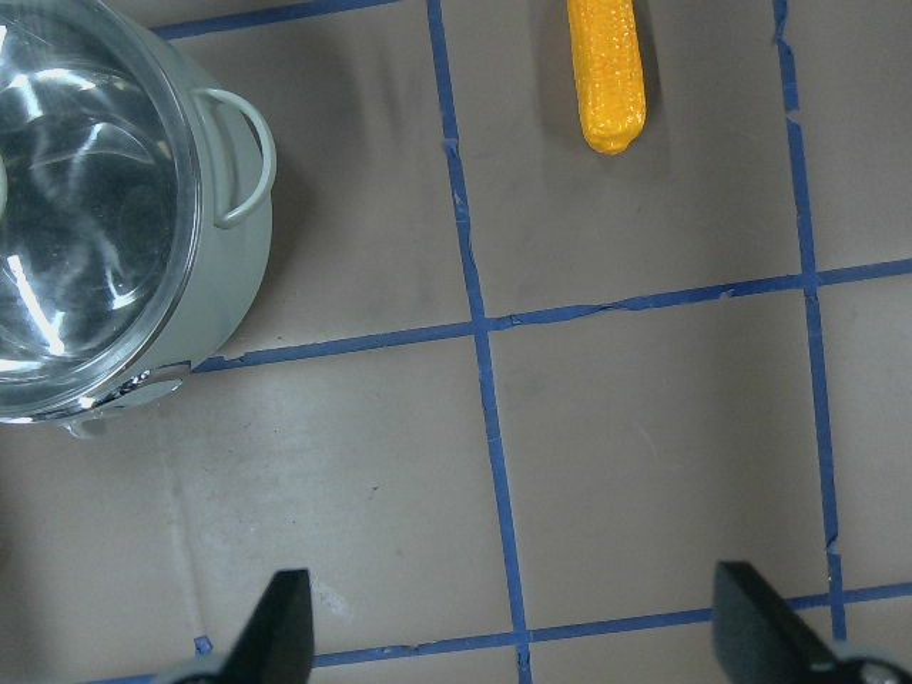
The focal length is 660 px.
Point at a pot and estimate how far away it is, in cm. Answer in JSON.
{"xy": [100, 214], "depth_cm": 38.8}
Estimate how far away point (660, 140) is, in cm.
46.0
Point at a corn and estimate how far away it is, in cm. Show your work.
Pixel: (606, 71)
Edges: (575, 79), (644, 72)
Span in the image = sqrt((644 - 575)^2 + (79 - 72)^2) = 69 px
True span: about 4.4 cm
Distance = focal length * true span / span in the image = 660 * 4.4 / 69 = 42.1 cm
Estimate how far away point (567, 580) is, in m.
0.491
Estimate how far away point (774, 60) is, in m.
0.452
